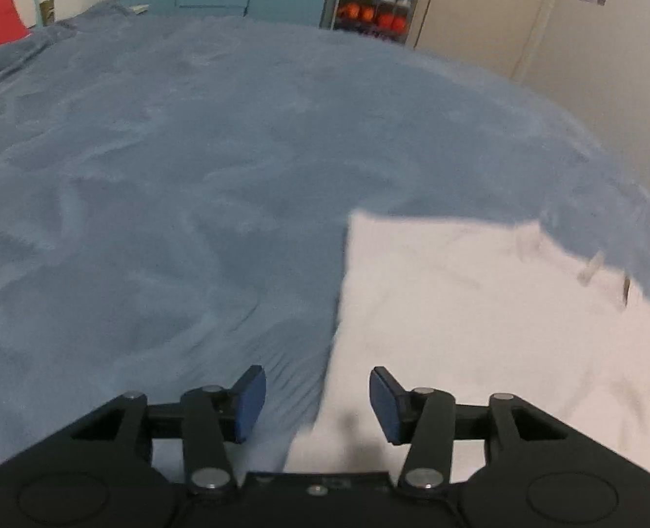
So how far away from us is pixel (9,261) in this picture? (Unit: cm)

21.8 cm

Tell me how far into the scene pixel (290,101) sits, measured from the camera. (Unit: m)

0.461 m

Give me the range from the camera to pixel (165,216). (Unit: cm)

28.3 cm

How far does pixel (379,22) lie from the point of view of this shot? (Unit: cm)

191.8 cm

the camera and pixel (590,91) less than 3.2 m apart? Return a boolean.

true

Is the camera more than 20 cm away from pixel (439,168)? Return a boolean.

true

